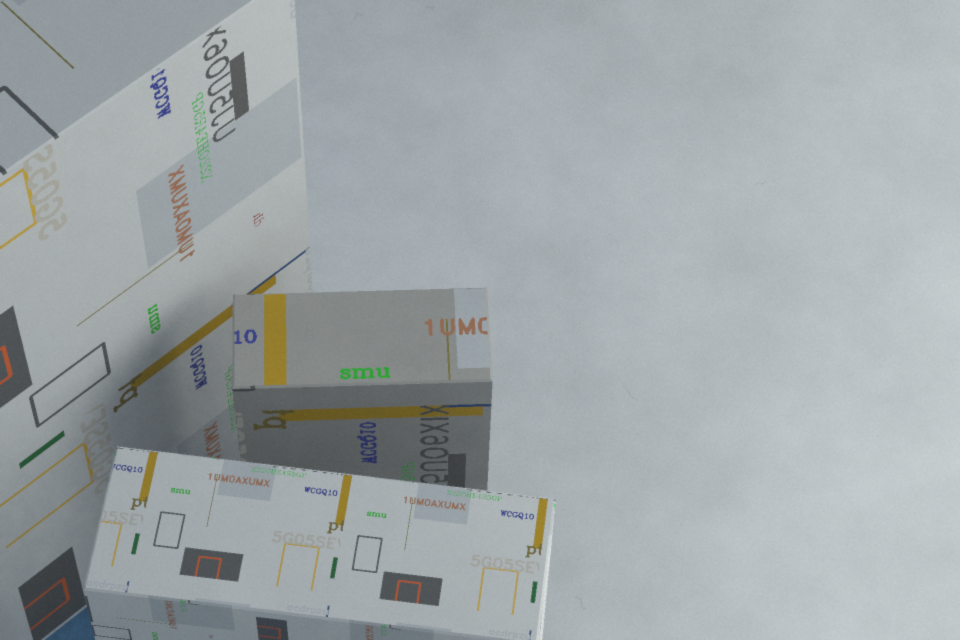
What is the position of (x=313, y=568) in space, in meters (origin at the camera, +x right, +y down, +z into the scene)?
(-0.058, 0.087, 0.887)

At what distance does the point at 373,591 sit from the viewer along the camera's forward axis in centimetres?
88.3

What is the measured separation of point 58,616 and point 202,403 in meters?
0.116

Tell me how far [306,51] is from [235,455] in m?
0.248

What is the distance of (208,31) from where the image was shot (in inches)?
34.05

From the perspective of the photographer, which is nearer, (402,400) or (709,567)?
(402,400)

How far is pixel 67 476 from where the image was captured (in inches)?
39.26

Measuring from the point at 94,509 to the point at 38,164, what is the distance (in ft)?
0.754

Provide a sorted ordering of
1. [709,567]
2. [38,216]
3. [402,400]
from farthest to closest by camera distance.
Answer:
[709,567]
[402,400]
[38,216]

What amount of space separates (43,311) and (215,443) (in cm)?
18.3

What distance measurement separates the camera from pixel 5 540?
3.263 ft

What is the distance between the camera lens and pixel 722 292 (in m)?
1.181

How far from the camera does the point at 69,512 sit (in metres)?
1.018

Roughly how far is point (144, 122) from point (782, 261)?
0.412 m

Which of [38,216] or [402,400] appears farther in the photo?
[402,400]

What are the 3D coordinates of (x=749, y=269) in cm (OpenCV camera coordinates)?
(12.6, -2.4, 118.8)

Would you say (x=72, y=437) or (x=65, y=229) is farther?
(x=72, y=437)

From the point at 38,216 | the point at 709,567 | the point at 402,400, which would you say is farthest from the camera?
the point at 709,567

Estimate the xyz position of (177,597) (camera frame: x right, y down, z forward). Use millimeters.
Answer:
(-105, 96, 880)

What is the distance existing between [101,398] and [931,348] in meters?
0.401

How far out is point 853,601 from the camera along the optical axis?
43.16 inches

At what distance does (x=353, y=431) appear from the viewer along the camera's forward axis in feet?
3.190

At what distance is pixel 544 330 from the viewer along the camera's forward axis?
1168mm
